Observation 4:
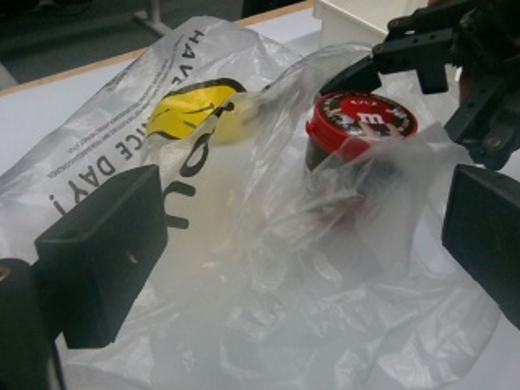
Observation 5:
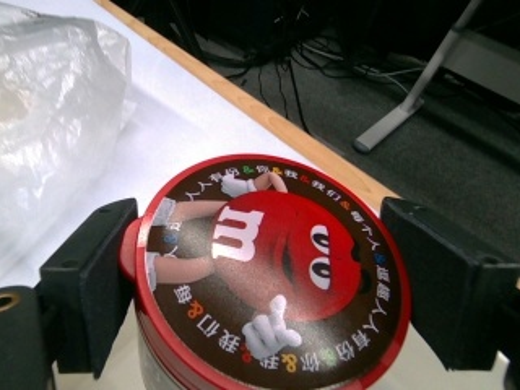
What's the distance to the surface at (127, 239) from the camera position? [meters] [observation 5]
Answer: 0.073 metres.
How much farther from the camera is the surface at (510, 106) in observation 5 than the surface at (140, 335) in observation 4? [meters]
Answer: 1.538 metres.
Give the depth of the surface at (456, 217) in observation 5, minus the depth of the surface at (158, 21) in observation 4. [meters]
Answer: -0.546 metres.
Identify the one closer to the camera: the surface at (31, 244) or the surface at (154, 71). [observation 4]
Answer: The surface at (31, 244).
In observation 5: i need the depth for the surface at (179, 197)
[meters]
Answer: 0.075 metres.
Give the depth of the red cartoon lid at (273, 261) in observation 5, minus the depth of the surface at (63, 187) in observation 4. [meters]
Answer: -0.162 metres.
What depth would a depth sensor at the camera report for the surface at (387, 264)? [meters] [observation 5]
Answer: 0.077 metres.
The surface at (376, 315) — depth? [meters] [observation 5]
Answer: 0.069 metres.
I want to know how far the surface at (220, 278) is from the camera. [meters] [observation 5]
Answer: 0.066 metres.
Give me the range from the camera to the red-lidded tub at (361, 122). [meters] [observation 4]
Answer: 0.204 metres.
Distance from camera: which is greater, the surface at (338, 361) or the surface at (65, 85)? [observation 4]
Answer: The surface at (65, 85).
